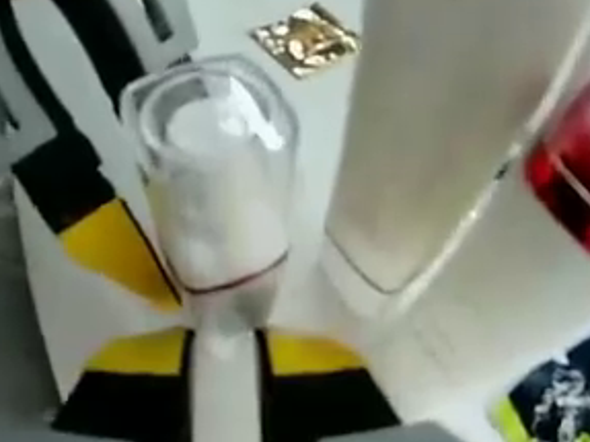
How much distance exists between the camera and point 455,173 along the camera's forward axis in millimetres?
95

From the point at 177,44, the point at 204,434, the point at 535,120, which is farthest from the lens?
the point at 204,434

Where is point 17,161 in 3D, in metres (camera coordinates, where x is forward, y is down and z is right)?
(0.092, -0.013, -0.069)

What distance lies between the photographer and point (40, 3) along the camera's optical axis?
305mm

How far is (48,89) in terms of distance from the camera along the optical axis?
9.5cm

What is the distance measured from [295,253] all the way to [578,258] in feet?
0.455

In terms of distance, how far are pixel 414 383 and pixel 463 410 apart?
36 mm

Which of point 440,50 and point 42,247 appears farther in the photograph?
point 42,247

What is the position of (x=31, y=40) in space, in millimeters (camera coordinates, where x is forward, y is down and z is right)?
(275, -138, -208)

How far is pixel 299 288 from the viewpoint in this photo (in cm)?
18.5

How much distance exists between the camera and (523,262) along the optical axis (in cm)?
7.7

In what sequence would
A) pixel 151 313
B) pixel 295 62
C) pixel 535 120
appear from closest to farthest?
pixel 535 120
pixel 151 313
pixel 295 62

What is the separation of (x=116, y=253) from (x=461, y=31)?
0.335 feet

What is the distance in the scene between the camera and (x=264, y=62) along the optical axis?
26.6 cm

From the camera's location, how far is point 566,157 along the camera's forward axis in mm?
62

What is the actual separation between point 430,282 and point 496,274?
0.102 feet

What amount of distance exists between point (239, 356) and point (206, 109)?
0.393ft

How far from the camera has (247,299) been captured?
4.04 inches

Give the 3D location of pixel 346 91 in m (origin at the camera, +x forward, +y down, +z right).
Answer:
(0.252, -0.077, 0.032)

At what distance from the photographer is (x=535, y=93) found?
69 millimetres

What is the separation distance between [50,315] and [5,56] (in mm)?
122

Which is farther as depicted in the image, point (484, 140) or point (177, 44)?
point (177, 44)

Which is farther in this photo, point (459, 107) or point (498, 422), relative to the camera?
point (498, 422)
